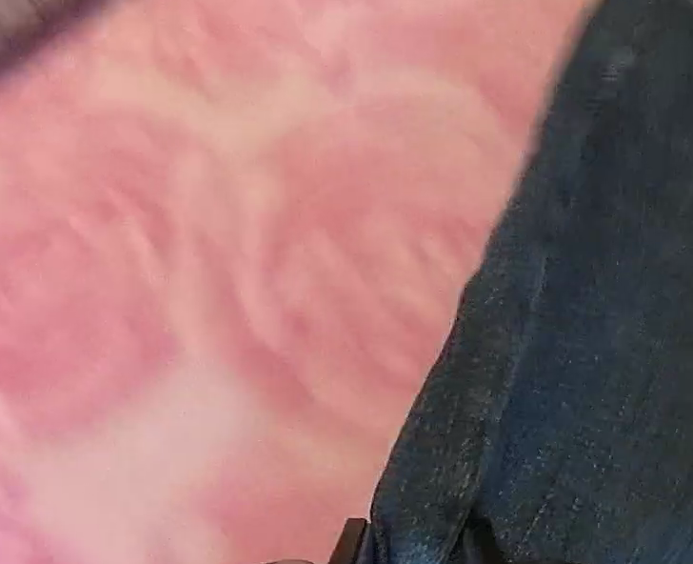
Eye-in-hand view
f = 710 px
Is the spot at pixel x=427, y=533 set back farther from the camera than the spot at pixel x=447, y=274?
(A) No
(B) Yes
A
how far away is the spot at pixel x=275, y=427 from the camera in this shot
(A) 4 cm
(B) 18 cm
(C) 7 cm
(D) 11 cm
B
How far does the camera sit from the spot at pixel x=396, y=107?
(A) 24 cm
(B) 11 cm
A
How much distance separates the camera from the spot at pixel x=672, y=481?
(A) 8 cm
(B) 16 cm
B
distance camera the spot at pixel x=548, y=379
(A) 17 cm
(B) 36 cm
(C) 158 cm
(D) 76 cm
A
